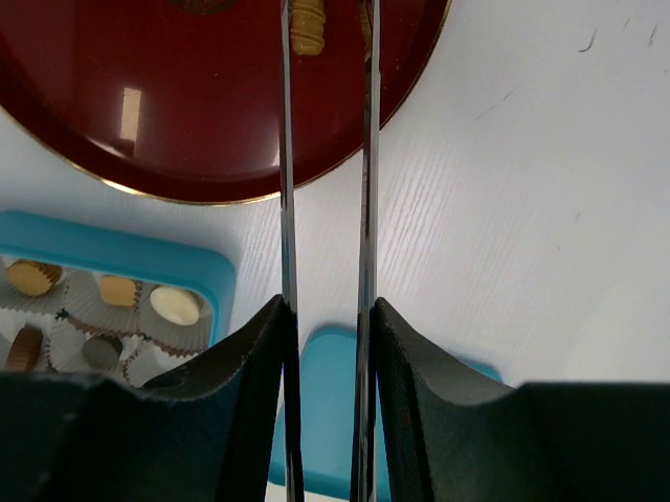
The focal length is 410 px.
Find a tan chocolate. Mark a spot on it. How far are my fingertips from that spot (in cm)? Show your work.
Where the fingertips would meet: pixel (328, 300), depth ≈ 14.9 cm
Tan chocolate: pixel (307, 26), depth ≈ 24.1 cm
Ahead = object depth - fingertip depth = 24.1 - 14.9 = 9.2 cm
Right of the fingertips ≈ -1.5 cm
Down from the fingertips ≈ -15.0 cm
Total distance = √(ahead² + right² + down²) = √(9.2² + (-1.5)² + (-15.0)²) = 17.7 cm
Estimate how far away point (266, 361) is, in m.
0.09
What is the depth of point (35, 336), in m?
0.32
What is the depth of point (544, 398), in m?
0.03
